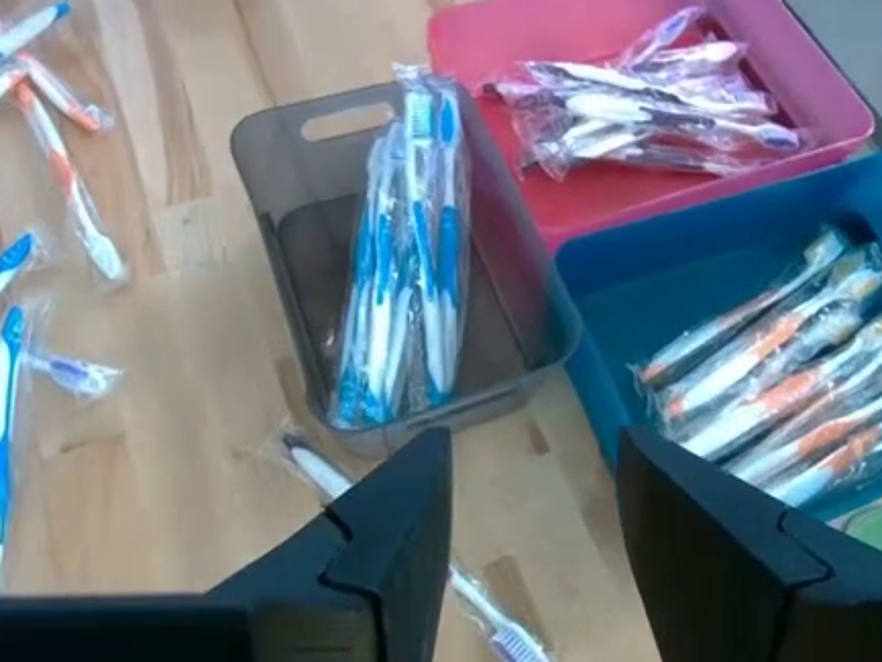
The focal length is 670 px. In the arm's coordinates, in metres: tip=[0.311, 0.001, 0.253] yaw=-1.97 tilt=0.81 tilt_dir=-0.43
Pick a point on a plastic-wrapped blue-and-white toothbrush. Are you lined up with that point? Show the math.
Plastic-wrapped blue-and-white toothbrush: pixel (3, 404)
Where the gripper would land if it went straight down: (487, 599)
Gap right in the picture ≈ -0.263 m
Gap up in the picture ≈ 0.093 m
Picture right, in the arm's axes = (cos(yaw), sin(yaw)) = (cos(-1.97), sin(-1.97)) = (-0.389, -0.921)
Picture up, in the arm's axes = (-sin(yaw), cos(yaw)) = (0.921, -0.389)
Move = gap right × picture right + gap up × picture up = -0.263 × (-0.389, -0.921) + 0.093 × (0.921, -0.389) = (0.188, 0.206) m
New position = tip + move = (0.311, 0.001) + (0.188, 0.206) = (0.499, 0.207) m
Distance to move = √(0.188² + 0.206²) = 0.279 m
Lined up (within 0.02 m)? 0.279 ≥ 0.02, so no
